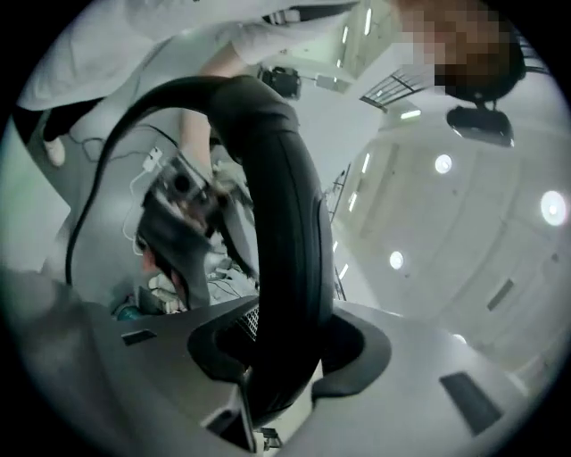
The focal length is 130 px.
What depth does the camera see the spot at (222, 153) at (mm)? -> About 2079 millimetres from the camera.
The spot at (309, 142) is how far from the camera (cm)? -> Close to 322.5 centimetres.
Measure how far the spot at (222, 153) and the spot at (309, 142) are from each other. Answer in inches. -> About 90.3 inches.
